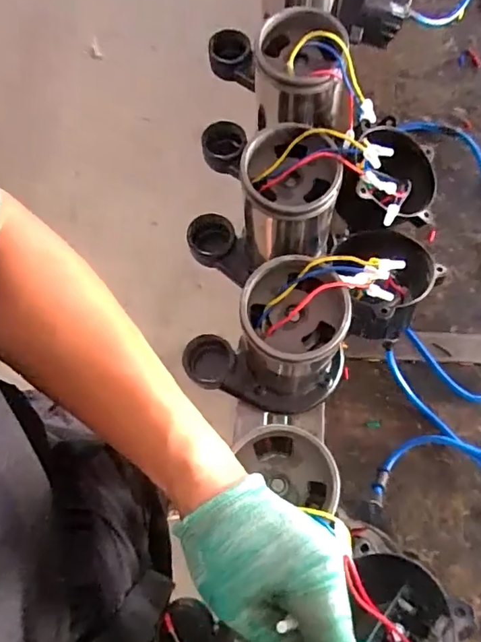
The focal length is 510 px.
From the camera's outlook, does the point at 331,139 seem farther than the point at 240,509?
Yes

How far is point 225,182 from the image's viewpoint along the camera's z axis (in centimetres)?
176.1

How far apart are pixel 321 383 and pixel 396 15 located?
1.415 feet

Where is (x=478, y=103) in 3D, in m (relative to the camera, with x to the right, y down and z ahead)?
(0.330, -0.299, 0.696)

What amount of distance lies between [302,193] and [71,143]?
1412 mm

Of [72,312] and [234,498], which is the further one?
[72,312]

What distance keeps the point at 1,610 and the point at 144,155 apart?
5.206ft

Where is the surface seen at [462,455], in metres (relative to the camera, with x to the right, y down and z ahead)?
(0.243, 0.148, 0.537)

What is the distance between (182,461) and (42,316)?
0.128 meters

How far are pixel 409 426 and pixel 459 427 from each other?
2.13 inches

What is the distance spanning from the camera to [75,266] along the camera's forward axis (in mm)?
359

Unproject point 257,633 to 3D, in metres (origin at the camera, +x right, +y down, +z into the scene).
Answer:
(0.010, 0.175, 0.278)

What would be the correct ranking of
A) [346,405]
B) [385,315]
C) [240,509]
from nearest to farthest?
[240,509]
[385,315]
[346,405]

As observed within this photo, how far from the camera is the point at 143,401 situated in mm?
321

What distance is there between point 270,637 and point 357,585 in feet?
0.219

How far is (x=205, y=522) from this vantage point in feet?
0.987

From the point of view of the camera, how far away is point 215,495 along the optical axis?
0.306 meters

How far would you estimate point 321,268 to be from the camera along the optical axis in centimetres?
42.0

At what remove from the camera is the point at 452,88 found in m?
0.705

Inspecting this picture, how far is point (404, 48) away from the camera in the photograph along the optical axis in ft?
2.244

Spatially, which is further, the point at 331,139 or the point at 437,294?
the point at 437,294

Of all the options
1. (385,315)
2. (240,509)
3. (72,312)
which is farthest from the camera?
(385,315)

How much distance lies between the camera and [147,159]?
1.706m
